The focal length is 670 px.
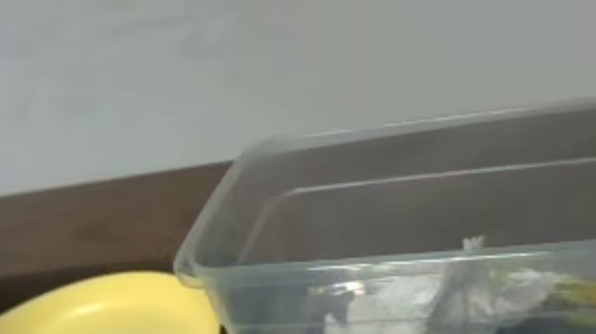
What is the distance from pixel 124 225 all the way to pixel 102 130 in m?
0.123

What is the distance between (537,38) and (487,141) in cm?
23.9

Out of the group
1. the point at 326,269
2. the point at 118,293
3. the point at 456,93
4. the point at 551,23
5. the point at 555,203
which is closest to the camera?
the point at 326,269

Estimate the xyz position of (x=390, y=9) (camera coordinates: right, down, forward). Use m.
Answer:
(0.079, -0.130, 0.568)

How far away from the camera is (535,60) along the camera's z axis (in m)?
0.560

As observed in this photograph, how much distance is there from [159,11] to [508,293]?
44.1 cm

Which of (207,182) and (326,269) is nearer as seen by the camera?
(326,269)

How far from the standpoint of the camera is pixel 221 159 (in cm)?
65.7

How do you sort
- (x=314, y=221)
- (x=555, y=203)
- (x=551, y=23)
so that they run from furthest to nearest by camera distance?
1. (x=551, y=23)
2. (x=314, y=221)
3. (x=555, y=203)

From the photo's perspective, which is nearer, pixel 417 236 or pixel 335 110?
pixel 417 236

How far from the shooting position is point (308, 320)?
290 mm

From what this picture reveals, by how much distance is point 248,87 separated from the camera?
621mm

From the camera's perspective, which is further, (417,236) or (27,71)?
(27,71)

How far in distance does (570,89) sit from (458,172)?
0.847 ft

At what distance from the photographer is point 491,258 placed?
9.99 inches

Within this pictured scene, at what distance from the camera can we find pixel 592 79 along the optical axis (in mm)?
557

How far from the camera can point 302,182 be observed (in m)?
0.381

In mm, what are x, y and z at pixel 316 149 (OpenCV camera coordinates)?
(11, -9, 375)

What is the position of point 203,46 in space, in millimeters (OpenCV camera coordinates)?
(-81, -104, 613)

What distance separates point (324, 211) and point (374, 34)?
0.243 meters

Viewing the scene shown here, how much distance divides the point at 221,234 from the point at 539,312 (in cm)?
14.9

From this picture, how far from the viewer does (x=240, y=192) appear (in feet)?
1.155

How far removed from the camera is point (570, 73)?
55.9cm
